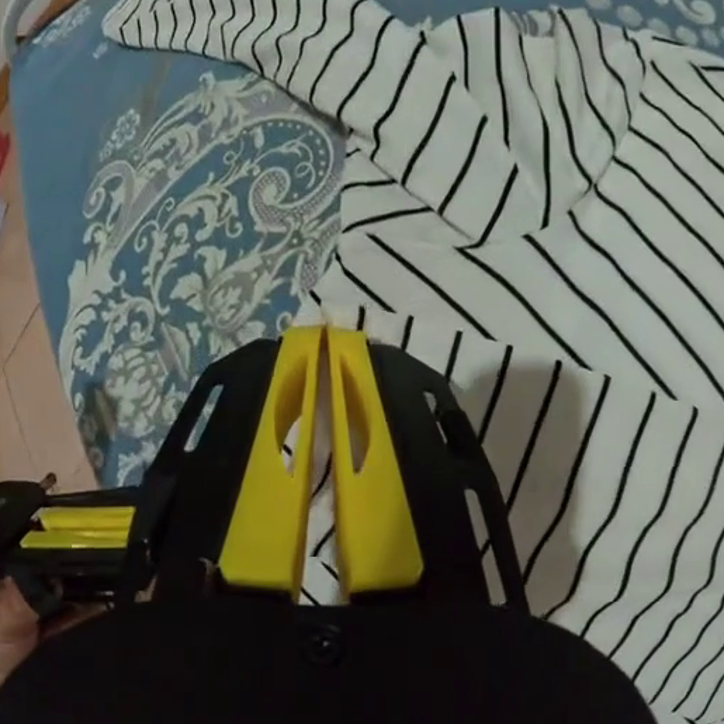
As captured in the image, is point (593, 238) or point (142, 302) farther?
point (142, 302)

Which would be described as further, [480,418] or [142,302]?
[142,302]

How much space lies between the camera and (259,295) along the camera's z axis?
351 mm

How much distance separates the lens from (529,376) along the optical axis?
28.0 cm

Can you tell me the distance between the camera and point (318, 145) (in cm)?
34.1

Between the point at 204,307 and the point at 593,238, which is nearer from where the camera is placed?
the point at 593,238

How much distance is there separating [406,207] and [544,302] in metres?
0.131

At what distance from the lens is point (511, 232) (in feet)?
0.936

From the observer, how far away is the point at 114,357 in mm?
394

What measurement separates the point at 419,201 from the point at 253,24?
30.6 cm

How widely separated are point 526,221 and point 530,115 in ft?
0.298

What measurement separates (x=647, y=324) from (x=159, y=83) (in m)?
0.616

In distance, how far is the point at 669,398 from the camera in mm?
247

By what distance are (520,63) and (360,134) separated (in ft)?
0.520

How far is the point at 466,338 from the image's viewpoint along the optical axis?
29.3cm

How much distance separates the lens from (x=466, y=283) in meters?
0.294

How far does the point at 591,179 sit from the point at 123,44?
694mm

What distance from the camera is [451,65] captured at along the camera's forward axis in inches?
11.03

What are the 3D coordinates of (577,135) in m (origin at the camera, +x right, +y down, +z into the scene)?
(0.178, -0.178, 0.261)

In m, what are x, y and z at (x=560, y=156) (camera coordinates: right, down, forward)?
(0.160, -0.158, 0.265)

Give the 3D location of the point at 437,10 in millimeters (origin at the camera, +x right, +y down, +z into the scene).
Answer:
(88, -357, 304)
